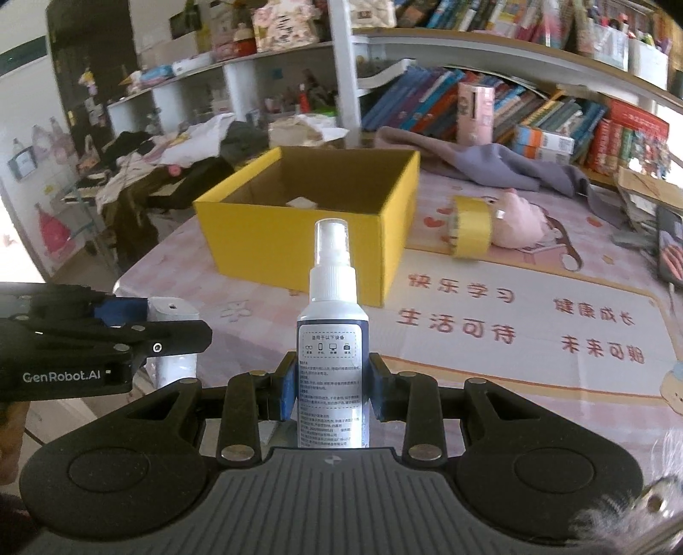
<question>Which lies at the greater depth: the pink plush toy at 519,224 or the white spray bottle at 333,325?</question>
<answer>the pink plush toy</answer>
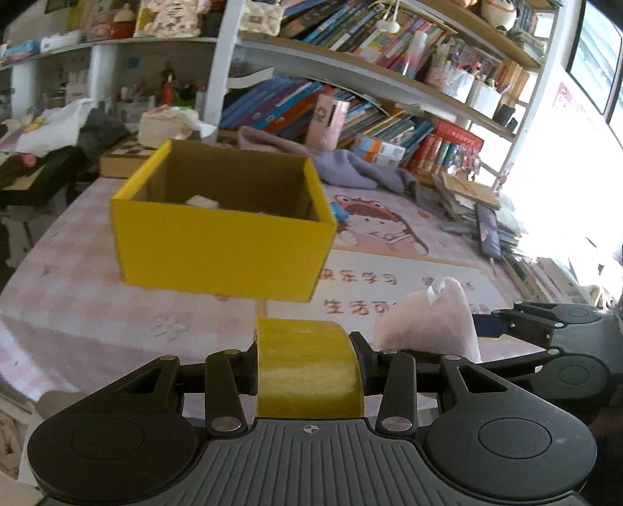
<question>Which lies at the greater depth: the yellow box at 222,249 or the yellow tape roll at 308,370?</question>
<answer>the yellow box</answer>
